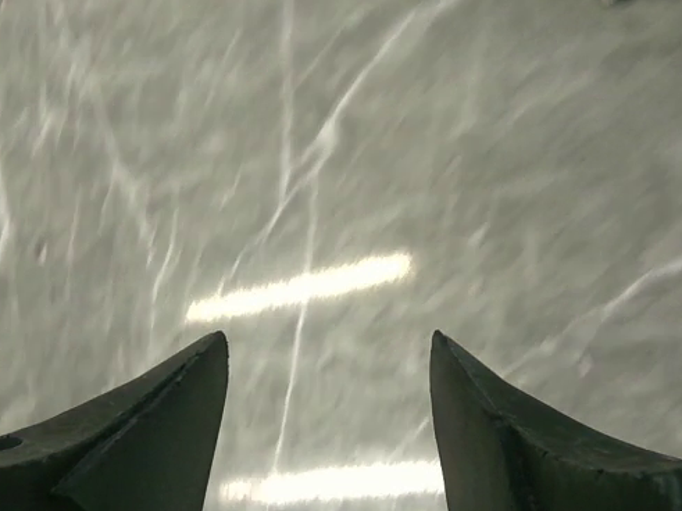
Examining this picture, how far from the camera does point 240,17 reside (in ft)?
1.126

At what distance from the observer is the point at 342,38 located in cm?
31.8

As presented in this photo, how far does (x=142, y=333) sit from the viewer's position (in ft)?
1.185

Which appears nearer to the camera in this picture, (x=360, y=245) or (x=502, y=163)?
(x=502, y=163)

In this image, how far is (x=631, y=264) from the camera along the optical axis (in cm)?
26.0

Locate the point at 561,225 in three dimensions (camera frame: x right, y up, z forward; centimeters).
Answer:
(11.0, 1.5, 27.2)

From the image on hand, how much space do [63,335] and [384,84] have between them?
28.0 cm

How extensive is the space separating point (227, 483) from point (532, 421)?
0.292m

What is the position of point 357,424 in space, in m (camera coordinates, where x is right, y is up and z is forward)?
(0.009, -0.096, 0.305)

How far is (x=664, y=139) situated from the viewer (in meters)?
0.257

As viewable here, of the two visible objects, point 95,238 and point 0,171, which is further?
point 0,171

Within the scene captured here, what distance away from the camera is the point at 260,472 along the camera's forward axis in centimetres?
32.6

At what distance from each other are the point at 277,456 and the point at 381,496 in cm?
6.7

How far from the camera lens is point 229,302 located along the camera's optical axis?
338 mm

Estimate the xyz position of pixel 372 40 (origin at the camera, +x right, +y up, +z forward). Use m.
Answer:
(0.018, 0.120, 0.311)

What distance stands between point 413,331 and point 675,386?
0.420 feet

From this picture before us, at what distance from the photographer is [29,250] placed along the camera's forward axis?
1.313 feet

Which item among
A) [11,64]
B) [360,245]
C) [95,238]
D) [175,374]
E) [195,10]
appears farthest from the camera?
[11,64]

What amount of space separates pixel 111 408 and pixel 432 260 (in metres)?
0.222

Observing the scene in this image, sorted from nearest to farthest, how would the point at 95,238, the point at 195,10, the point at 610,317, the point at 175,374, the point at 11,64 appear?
the point at 175,374
the point at 610,317
the point at 195,10
the point at 95,238
the point at 11,64

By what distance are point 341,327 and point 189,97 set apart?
17.7 centimetres

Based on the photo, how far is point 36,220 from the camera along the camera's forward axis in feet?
1.309

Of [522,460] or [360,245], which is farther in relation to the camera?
[360,245]
